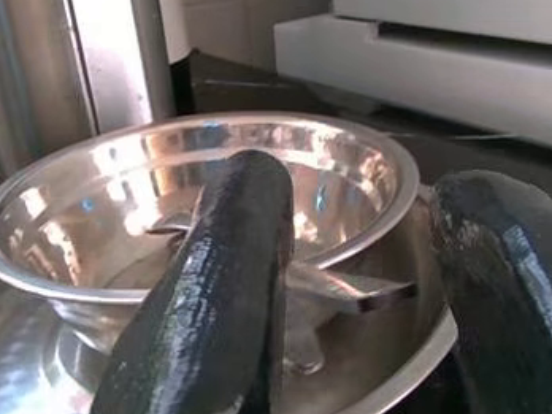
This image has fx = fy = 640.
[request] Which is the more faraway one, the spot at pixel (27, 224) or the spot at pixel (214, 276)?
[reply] spot at pixel (27, 224)
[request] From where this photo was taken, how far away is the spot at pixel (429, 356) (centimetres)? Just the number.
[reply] 16.3
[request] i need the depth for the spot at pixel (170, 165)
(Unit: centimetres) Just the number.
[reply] 26.9
